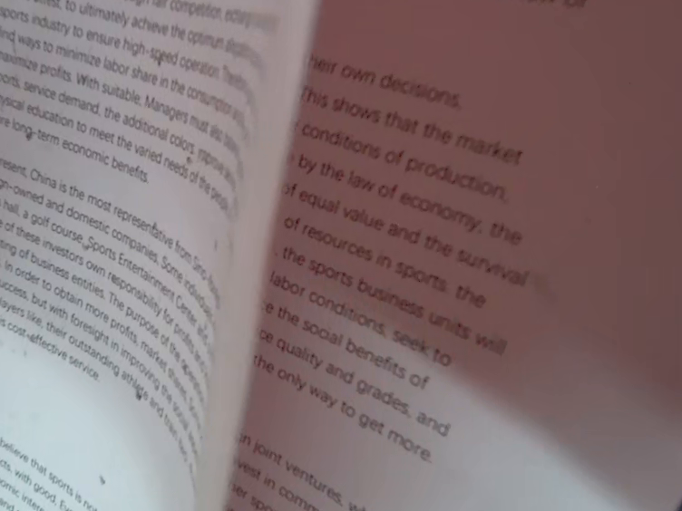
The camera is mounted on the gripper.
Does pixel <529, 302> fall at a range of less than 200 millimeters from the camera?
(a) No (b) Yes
(b)
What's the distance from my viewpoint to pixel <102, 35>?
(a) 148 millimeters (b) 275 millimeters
(a)
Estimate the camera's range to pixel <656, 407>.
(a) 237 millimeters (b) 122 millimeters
(b)
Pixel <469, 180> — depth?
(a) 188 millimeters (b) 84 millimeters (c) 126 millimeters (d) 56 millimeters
(c)
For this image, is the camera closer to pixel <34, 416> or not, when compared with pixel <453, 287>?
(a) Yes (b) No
(b)
